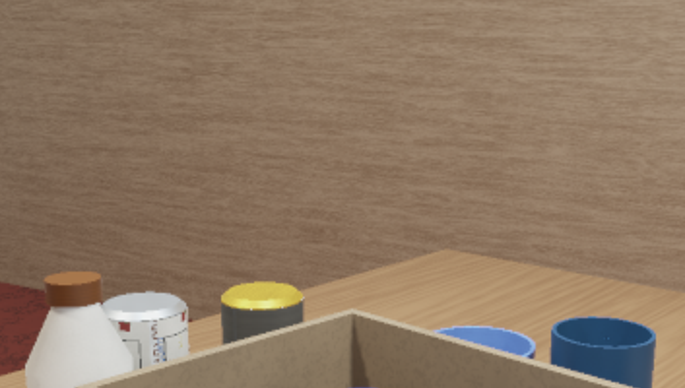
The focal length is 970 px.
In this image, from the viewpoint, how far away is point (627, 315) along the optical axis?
1.03 metres

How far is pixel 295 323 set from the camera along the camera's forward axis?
0.62 metres

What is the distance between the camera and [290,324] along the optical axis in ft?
2.03

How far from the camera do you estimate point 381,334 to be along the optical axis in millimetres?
615

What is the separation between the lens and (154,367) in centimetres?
53.3
